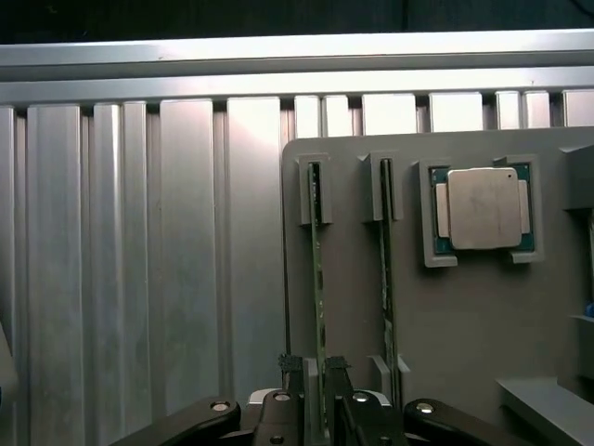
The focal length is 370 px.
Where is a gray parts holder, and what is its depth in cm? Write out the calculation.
Position in the image: (484, 321)
Opposite edges: (287, 285), (584, 274)
Size in the image = sqrt((584 - 287)**2 + (285 - 274)**2) = 297 px
True size ~ 16.8 cm
Depth = focal length * true size / size in the image = 370 * 16.8 / 297 = 20.9 cm
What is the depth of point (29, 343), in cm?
21.2
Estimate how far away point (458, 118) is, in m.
0.214
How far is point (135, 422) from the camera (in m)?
0.209
